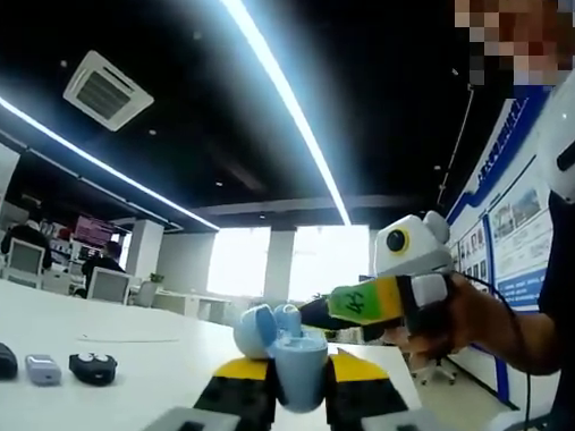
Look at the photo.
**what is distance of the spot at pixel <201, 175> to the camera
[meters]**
3.78 m

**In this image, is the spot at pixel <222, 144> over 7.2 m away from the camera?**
Nope

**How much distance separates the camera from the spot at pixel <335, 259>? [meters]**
4.97 m

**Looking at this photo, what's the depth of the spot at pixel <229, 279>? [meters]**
5.55 m

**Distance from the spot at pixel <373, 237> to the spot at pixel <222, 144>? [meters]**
3.61 m

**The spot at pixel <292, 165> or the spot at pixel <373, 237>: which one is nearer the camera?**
The spot at pixel <292, 165>

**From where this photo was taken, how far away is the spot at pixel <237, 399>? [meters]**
0.06 m

